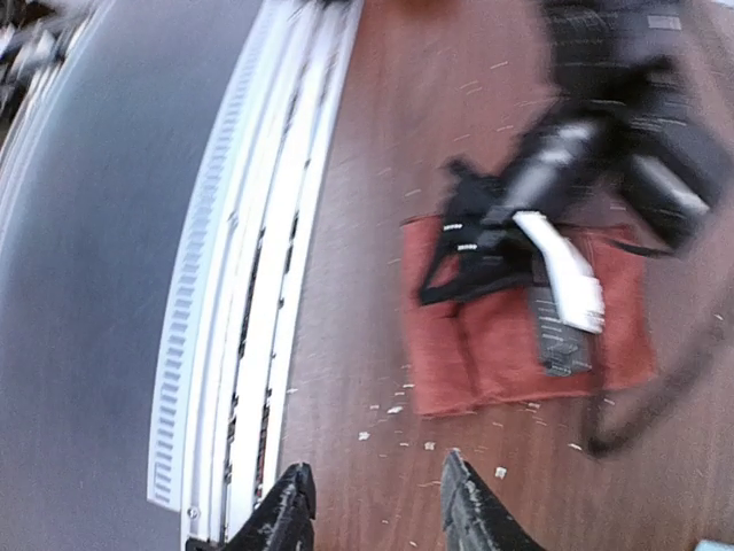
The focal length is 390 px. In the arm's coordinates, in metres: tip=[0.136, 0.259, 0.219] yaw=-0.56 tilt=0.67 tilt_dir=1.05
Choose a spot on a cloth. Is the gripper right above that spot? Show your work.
Cloth: at (473, 350)
Where the gripper would land: (388, 410)
Offset right in the image ~ 0.067 m
Offset up in the image ~ 0.044 m
Image right, in the arm's axes = (cos(yaw), sin(yaw)) = (cos(-0.56), sin(-0.56)) = (0.847, -0.531)
Image up, in the arm's axes = (-sin(yaw), cos(yaw)) = (0.531, 0.847)
Move = offset right * image right + offset up * image up = 0.067 * (0.847, -0.531) + 0.044 * (0.531, 0.847) = (0.080, 0.002) m
Target = tip + move = (0.136, 0.259) + (0.080, 0.002) = (0.216, 0.261) m
Distance to move = sqrt(0.080**2 + 0.002**2) = 0.080 m
Lined up (within 0.02 m)? 0.080 >= 0.02, so no
